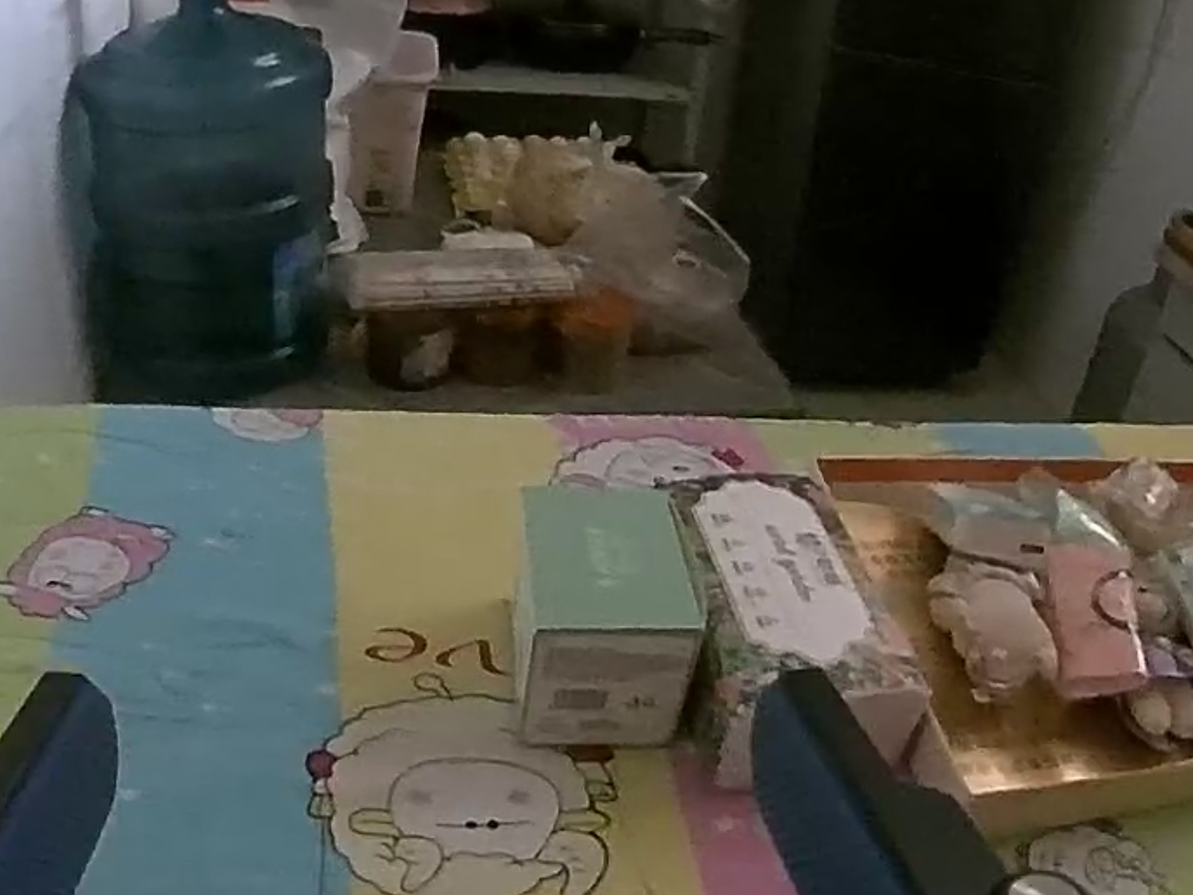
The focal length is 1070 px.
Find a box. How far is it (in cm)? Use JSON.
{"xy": [607, 604], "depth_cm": 39.1}
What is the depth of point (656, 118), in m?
2.13
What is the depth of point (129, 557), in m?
0.50
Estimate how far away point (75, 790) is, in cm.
10.3
